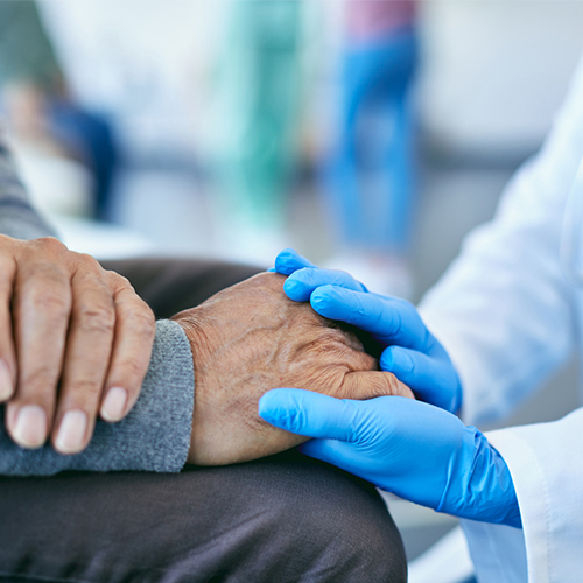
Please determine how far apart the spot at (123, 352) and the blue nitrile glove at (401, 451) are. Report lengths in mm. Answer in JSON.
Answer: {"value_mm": 156}
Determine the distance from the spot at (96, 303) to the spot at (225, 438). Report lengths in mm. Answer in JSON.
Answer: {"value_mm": 99}
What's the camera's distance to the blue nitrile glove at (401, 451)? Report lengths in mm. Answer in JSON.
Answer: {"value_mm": 430}
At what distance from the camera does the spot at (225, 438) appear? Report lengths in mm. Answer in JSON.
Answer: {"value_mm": 421}
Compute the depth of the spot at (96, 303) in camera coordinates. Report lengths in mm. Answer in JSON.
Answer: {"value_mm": 382}
